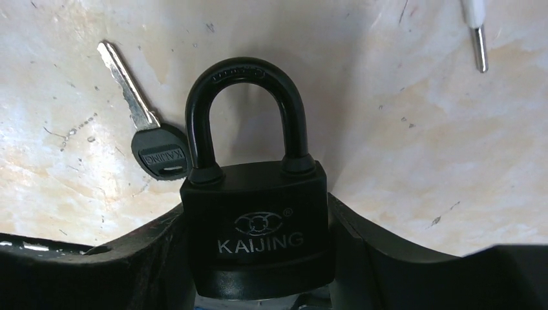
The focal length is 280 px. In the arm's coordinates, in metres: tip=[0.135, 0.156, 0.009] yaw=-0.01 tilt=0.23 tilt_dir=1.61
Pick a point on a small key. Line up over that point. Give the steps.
Small key: pixel (160, 151)
Spot straight below the gripper: (266, 195)
Gap right in the picture ≈ -0.047 m
Gap up in the picture ≈ 0.033 m
Picture right, in the arm's axes = (cos(yaw), sin(yaw)) = (cos(-0.01), sin(-0.01)) = (1.000, -0.010)
Picture up, in the arm's axes = (-sin(yaw), cos(yaw)) = (0.010, 1.000)
Move = gap right × picture right + gap up × picture up = -0.047 × (1.000, -0.010) + 0.033 × (0.010, 1.000) = (-0.047, 0.033) m
Target = tip + move = (0.135, 0.156) + (-0.047, 0.033) = (0.088, 0.189) m
Length of the move = √((-0.047)² + 0.033²) = 0.057 m
Lined up before the move (within 0.02 m)? 0.057 ≥ 0.02, so no
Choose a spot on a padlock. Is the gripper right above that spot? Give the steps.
Padlock: pixel (256, 203)
Spot straight below the gripper: (266, 195)
Gap right in the picture ≈ -0.002 m
Gap up in the picture ≈ 0.034 m, after correcting for the viewing angle (in raw pixels, the point is below the landing spot)
Picture right, in the arm's axes = (cos(yaw), sin(yaw)) = (cos(-0.01), sin(-0.01)) = (1.000, -0.010)
Picture up, in the arm's axes = (-sin(yaw), cos(yaw)) = (0.010, 1.000)
Move = gap right × picture right + gap up × picture up = -0.002 × (1.000, -0.010) + 0.034 × (0.010, 1.000) = (-0.002, 0.034) m
Target = tip + move = (0.135, 0.156) + (-0.002, 0.034) = (0.133, 0.190) m
Length of the move = √((-0.002)² + 0.034²) = 0.034 m
Lined up (within 0.02 m)? 0.034 ≥ 0.02, so no
